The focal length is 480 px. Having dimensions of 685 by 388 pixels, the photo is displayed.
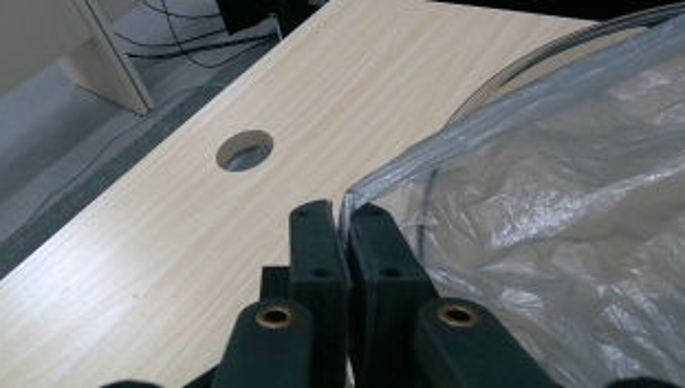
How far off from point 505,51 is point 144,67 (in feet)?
6.11

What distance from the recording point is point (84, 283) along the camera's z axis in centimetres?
32.7

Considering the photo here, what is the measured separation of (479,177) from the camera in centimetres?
14.0

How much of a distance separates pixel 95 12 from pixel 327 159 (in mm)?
1389

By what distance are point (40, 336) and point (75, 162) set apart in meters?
1.50

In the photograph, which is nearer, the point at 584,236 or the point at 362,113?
the point at 584,236

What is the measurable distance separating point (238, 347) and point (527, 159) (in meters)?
0.11

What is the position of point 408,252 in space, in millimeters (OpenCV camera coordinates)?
(11, 10, 85)

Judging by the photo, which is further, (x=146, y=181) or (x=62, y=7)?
(x=62, y=7)

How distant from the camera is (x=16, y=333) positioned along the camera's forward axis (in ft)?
1.01

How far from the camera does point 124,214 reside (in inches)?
14.53

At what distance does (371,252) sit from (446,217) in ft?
0.19

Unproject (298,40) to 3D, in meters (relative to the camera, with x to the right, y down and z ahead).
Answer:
(-0.047, -0.159, 0.499)

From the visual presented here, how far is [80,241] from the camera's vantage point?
0.36 metres

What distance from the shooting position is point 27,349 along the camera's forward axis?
297 millimetres

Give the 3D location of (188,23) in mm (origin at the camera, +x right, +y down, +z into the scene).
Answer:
(-684, -755, 2080)

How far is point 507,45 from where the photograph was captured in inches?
16.58

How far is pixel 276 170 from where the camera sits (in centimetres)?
36.9

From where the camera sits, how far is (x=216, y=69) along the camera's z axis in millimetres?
1816

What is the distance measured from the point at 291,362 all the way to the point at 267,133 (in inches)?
14.00

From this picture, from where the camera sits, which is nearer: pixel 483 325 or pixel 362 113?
pixel 483 325

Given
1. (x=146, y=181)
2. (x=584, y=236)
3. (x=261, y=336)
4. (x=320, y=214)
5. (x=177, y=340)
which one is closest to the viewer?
(x=261, y=336)

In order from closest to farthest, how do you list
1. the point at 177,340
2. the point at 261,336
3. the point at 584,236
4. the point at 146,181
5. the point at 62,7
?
the point at 261,336 → the point at 584,236 → the point at 177,340 → the point at 146,181 → the point at 62,7
